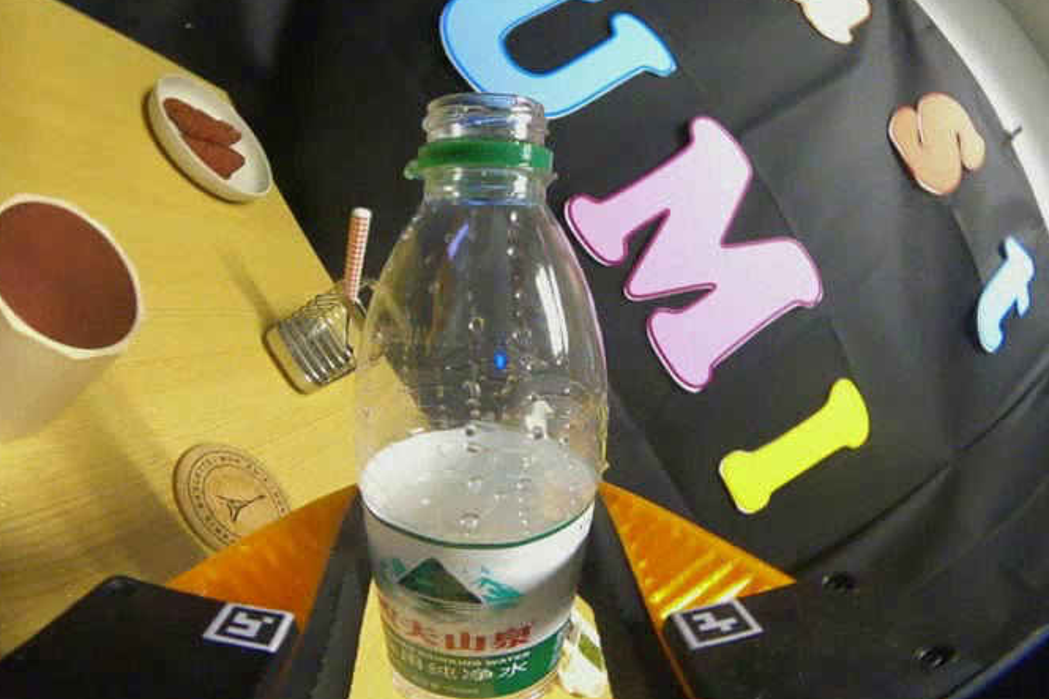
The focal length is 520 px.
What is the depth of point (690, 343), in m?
0.681
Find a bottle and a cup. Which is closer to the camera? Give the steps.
Bottle: pixel (478, 352), depth ≈ 9.9 cm
Cup: pixel (51, 250), depth ≈ 15.1 cm
Compare the depths: 9.9 < 15.1
Closer to the camera: bottle
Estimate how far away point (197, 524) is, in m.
0.210
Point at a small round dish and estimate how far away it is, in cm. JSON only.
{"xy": [212, 179], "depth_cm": 50.7}
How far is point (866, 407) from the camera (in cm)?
65.9
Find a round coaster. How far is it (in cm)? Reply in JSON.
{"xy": [226, 489], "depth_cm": 25.0}
